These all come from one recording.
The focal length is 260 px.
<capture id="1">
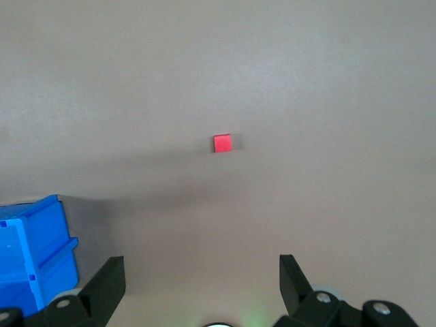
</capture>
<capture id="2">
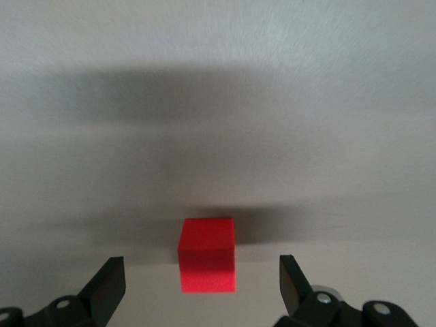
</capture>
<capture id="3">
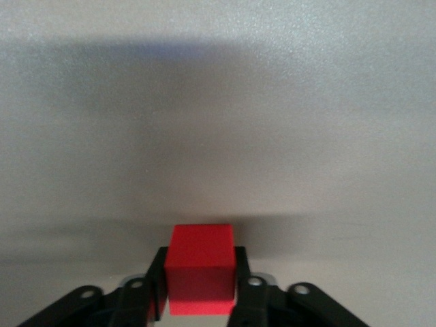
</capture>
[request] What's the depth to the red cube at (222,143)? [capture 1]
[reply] 56.6 cm
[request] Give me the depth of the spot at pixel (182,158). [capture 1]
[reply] 60.8 cm
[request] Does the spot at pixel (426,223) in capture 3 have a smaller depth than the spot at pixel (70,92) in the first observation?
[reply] Yes
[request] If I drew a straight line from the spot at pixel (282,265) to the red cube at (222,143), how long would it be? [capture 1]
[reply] 44.0 cm
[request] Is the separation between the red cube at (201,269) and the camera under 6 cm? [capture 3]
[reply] No
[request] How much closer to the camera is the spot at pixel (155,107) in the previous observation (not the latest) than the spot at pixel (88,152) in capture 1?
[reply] 45.1 cm
